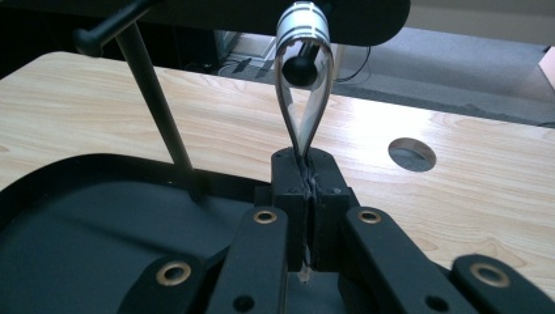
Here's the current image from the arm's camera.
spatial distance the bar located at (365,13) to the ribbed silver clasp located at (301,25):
0.034 meters
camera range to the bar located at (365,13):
0.092 meters
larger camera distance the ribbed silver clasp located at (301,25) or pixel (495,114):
pixel (495,114)
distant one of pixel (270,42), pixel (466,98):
pixel (270,42)
